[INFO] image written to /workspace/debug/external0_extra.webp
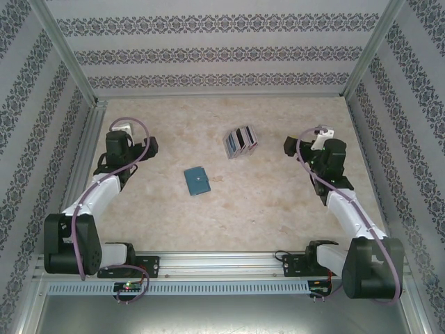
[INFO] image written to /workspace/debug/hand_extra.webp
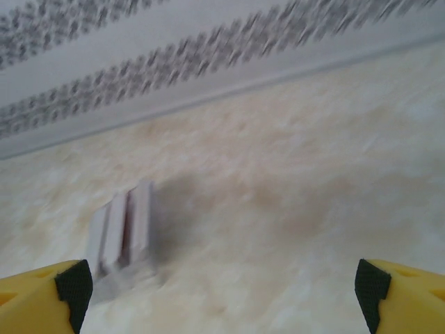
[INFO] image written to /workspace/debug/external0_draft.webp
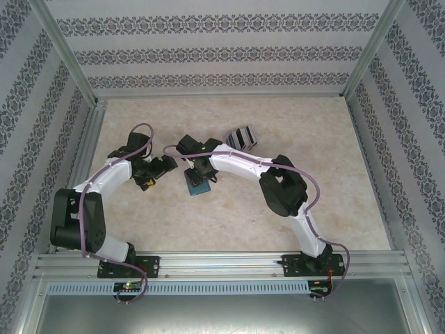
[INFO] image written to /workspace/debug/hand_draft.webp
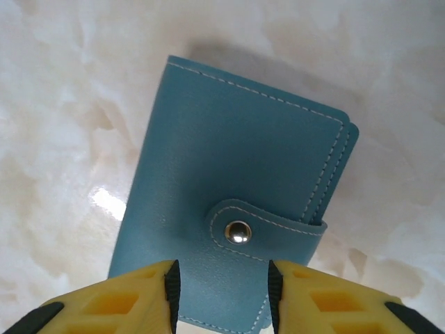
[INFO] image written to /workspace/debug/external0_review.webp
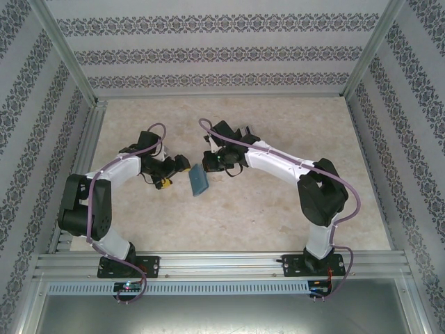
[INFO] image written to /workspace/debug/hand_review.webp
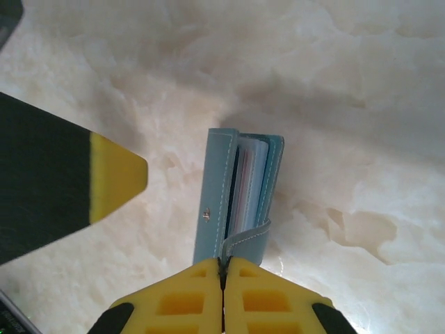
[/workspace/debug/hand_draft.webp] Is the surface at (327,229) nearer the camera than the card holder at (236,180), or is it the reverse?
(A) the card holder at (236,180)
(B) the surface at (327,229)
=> (A) the card holder at (236,180)
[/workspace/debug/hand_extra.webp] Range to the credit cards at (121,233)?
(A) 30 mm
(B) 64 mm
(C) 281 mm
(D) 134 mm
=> (C) 281 mm
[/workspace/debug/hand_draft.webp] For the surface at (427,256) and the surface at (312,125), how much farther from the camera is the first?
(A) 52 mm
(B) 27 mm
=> (B) 27 mm
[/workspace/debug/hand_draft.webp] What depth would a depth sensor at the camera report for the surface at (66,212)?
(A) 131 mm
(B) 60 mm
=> (A) 131 mm
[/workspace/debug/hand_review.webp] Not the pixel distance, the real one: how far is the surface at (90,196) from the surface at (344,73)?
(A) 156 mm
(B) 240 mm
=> (A) 156 mm
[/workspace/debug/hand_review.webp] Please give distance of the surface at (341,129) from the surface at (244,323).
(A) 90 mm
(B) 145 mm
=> (B) 145 mm
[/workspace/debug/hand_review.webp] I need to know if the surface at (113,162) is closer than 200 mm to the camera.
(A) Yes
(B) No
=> (A) Yes
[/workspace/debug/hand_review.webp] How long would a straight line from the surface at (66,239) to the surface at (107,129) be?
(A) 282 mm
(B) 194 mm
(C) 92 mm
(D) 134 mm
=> (D) 134 mm
